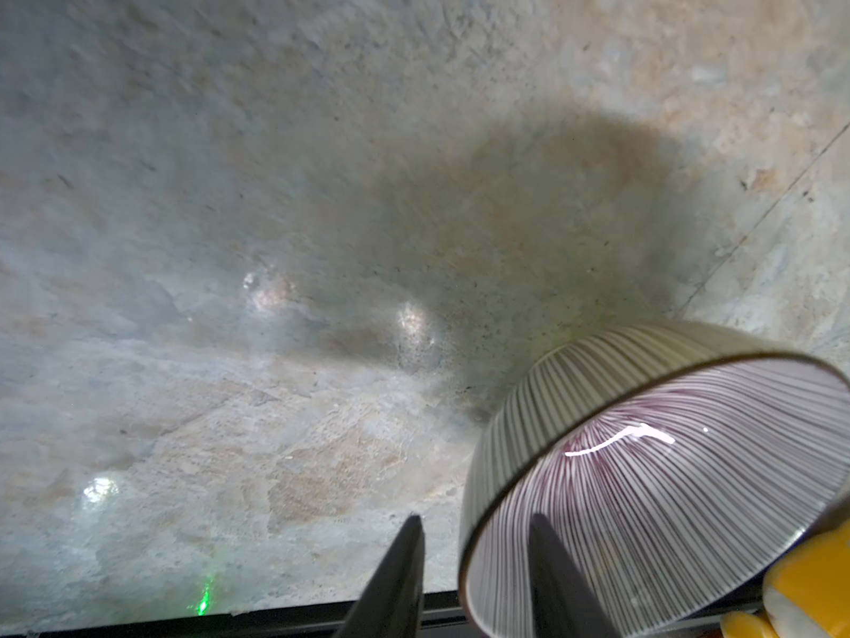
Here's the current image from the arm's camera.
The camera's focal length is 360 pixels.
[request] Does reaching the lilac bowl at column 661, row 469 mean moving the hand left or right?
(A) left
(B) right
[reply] (B)
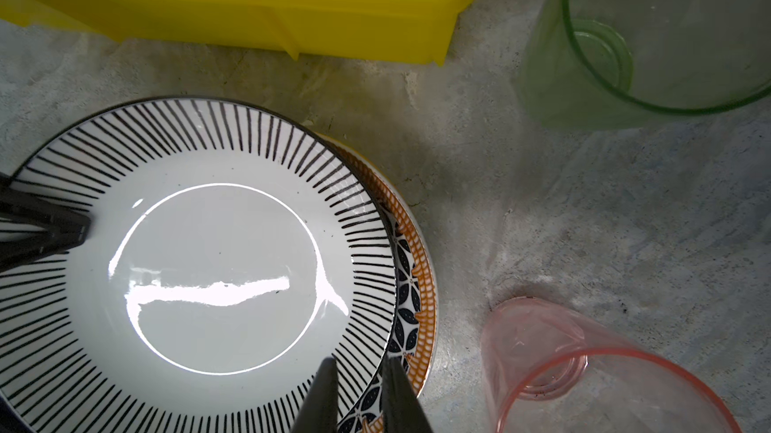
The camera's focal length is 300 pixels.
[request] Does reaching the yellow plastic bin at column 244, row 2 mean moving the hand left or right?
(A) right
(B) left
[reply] (B)
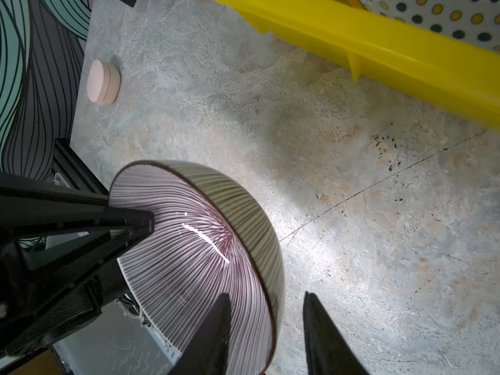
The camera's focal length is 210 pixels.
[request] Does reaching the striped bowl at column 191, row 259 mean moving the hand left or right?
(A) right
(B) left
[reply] (B)
